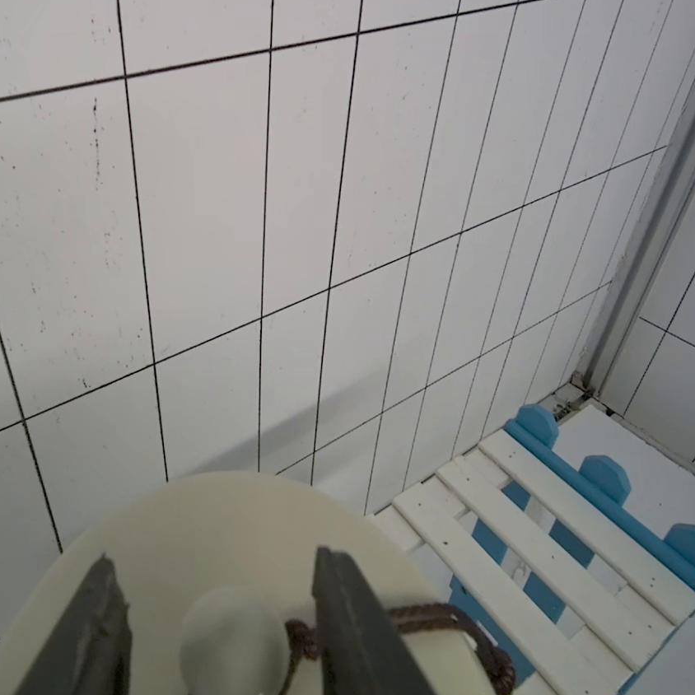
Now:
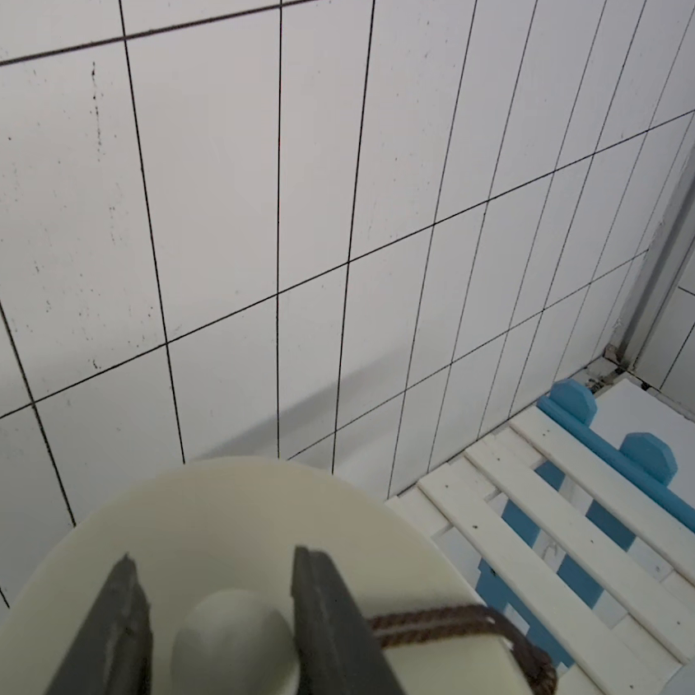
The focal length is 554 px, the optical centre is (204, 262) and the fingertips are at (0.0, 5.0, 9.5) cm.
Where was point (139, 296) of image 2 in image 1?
[129, 317]
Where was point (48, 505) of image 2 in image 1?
[33, 521]
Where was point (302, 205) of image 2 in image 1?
[286, 234]
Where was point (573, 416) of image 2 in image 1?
[537, 439]
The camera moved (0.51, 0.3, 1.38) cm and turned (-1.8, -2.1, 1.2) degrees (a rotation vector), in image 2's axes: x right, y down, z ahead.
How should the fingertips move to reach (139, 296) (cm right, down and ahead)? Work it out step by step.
In image 1: (129, 317)
Lens distortion: small
Corrected for the turn = (129, 317) rotated by (1.8, 2.1, -1.2) degrees = (151, 301)
Disparity in x = 151 − 139 = 12 px
Pixels from centre = 151 − 204 = -53 px
Depth = (focal length × move right − pixels from centre × move ahead) / disparity = (554 × 0.51 − (-53) × 1.38) / 12 = (282.54 − (-73.14)) / 12 = 355.68 / 12 = 29.6 cm
Right of the camera = (x − centre x) × depth / focal length = (139 − 204) × 29.6 / 554 = -3.5 cm
Down from the camera = (y − centre y) × depth / focal length = (296 − 262) × 29.6 / 554 = 1.8 cm
From the fingertips = (right, down, depth) − fingertips = (-3.5, 1.8, 29.6) − (0.0, 5.0, 9.5) = (-3.5, -3.2, 20.1) cm
Between the fingers? no
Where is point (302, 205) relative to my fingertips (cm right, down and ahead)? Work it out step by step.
In image 1: (286, 234)
Lens distortion: small
Corrected for the turn = (286, 234) rotated by (1.8, 2.1, -1.2) degrees = (306, 214)
Disparity in y = 214 − 205 = 9 px, too small to triangulate
Depth by eye ≈ 31.5 cm
Right of the camera ≈ 5.5 cm
Down from the camera ≈ -3.0 cm
From the fingertips = (right, down, depth) − fingertips = (5.5, -3.0, 31.5) − (0.0, 5.0, 9.5) = (5.5, -8.0, 22.0) cm
Between the fingers? no
